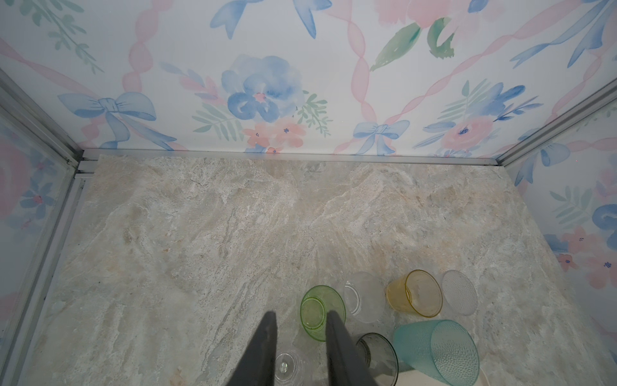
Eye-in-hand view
- Which direction and how far sideways to align the fingertips with the pale blue tumbler @ (x=433, y=344) in cm?
- 18.8 centimetres right
- You're trying to reach the tall amber tumbler @ (x=414, y=295). Move left or right?
- right
- Using the camera on my hand, how far up or down is the pale blue tumbler @ (x=433, y=344) from where I point in cm?
- 23.3 centimetres down
- Along the gripper's forward direction, how far do the fingertips have left to the tall amber tumbler @ (x=414, y=295) in cm?
- roughly 20.1 centimetres
